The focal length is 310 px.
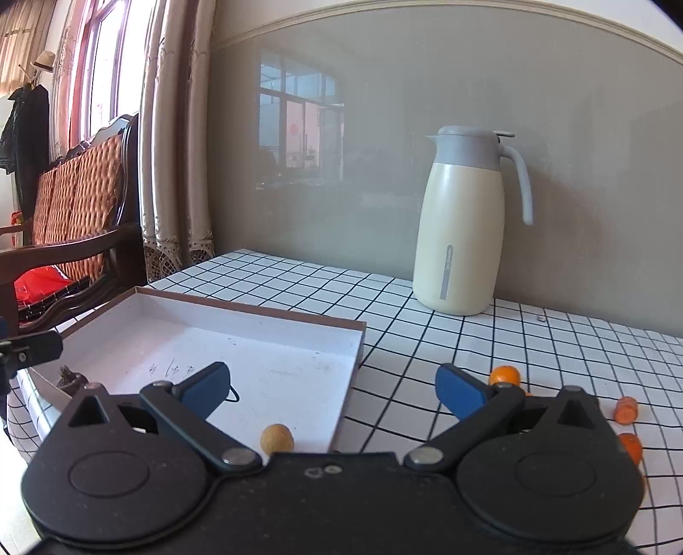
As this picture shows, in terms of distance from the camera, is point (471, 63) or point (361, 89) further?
point (361, 89)

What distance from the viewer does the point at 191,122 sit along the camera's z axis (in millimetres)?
613

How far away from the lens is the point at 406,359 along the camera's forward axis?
1.158 feet

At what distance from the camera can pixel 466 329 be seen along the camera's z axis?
41.5cm

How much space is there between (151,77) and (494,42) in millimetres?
752

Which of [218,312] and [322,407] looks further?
[218,312]

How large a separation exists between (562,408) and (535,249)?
503 mm

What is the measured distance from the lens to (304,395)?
29.0cm

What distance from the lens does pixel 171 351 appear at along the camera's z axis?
0.337m

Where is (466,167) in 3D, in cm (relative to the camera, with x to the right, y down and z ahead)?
(17.8, -16.5, 38.0)

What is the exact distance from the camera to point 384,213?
582mm

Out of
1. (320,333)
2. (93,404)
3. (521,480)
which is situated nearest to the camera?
(521,480)

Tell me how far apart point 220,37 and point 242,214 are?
511 mm

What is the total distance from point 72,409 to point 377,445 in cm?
22.7

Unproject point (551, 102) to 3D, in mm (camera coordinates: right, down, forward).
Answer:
(364, -314, 369)

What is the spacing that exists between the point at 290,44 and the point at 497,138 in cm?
49.1

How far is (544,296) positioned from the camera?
48.1 centimetres

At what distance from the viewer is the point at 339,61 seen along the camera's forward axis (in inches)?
20.26

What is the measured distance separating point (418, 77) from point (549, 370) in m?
0.513

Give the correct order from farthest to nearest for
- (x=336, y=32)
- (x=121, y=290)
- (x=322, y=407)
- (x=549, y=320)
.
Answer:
(x=121, y=290)
(x=336, y=32)
(x=549, y=320)
(x=322, y=407)

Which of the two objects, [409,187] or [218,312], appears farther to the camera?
[409,187]

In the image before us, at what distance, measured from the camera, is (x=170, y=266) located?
2.319 ft

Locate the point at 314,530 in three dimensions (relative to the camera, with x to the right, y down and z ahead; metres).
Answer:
(-0.003, 0.037, 0.039)
